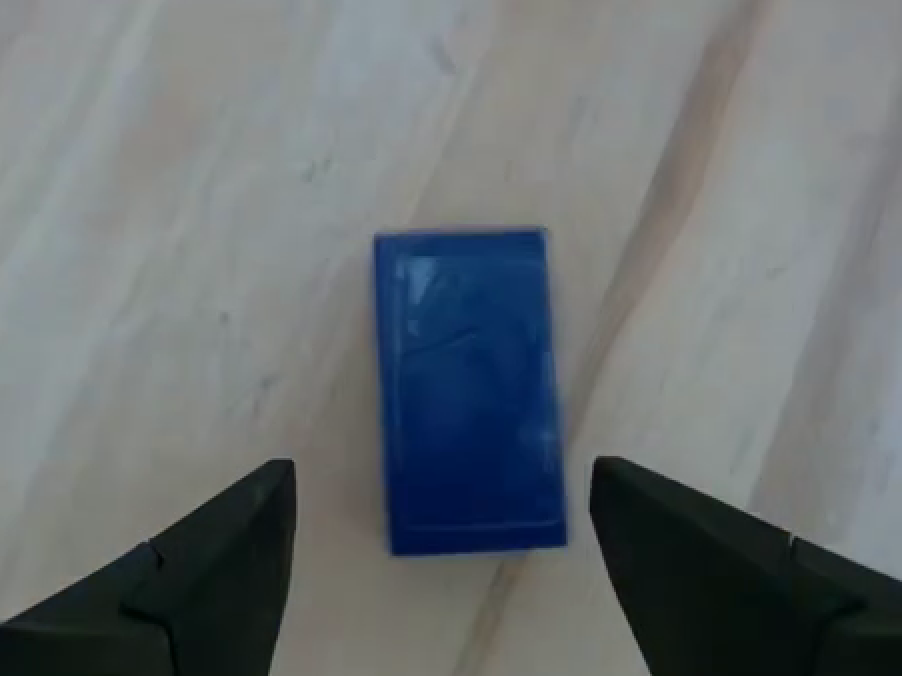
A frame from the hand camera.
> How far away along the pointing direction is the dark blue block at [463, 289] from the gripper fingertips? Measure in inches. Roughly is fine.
1 in
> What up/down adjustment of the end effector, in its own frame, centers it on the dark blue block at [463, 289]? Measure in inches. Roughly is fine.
1 in up
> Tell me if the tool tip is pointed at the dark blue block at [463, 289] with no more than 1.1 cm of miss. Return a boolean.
false
